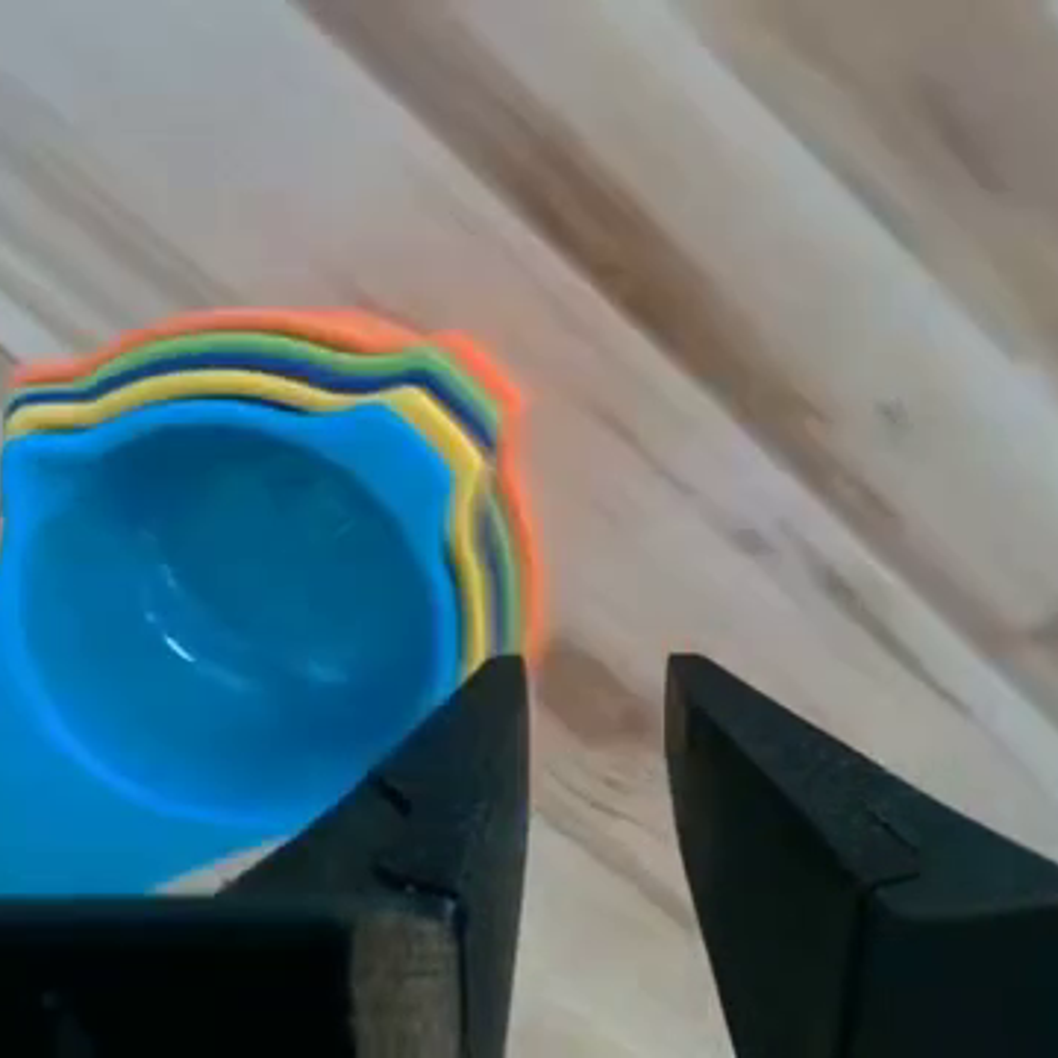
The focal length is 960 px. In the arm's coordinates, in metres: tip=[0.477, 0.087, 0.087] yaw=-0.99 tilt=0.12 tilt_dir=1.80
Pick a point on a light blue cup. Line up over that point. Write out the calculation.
Light blue cup: at (218, 636)
Where the gripper would land: (616, 483)
Gap right in the image ≈ -0.064 m
Gap up in the image ≈ -0.013 m
Image right, in the arm's axes = (cos(yaw), sin(yaw)) = (cos(-0.99), sin(-0.99)) = (0.549, -0.836)
Image up, in the arm's axes = (-sin(yaw), cos(yaw)) = (0.836, 0.549)
Move = gap right × image right + gap up × image up = -0.064 × (0.549, -0.836) + (-0.013) × (0.836, 0.549) = (-0.046, 0.046) m
New position = tip + move = (0.477, 0.087) + (-0.046, 0.046) = (0.431, 0.133) m
Distance to move = √((-0.046)² + 0.046²) = 0.065 m
Lined up before moving (within 0.02 m)? 0.065 ≥ 0.02, so no
